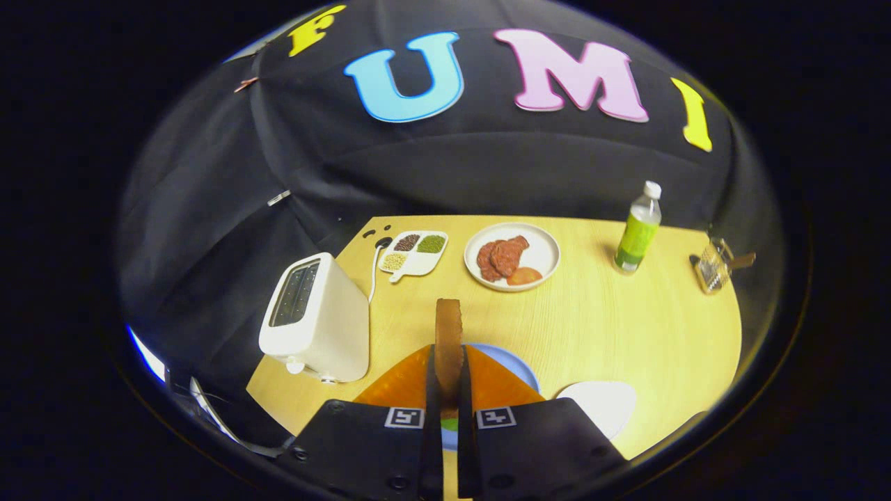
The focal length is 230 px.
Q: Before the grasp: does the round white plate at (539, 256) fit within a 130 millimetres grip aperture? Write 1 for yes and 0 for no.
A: 0
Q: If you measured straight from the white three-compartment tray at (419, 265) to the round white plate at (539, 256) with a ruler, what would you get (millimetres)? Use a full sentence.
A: The direct distance between the white three-compartment tray at (419, 265) and the round white plate at (539, 256) works out to 264 millimetres.
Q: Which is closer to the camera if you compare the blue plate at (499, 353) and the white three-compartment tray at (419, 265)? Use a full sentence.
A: Comparing the blue plate at (499, 353) and the white three-compartment tray at (419, 265), the smaller distance from the camera belongs to the blue plate.
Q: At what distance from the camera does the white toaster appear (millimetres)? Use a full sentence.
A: The camera is separated from the white toaster by 238 millimetres.
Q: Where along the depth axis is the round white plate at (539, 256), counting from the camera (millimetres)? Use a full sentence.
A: Relative to the camera, the round white plate at (539, 256) sits at a depth of 459 millimetres.
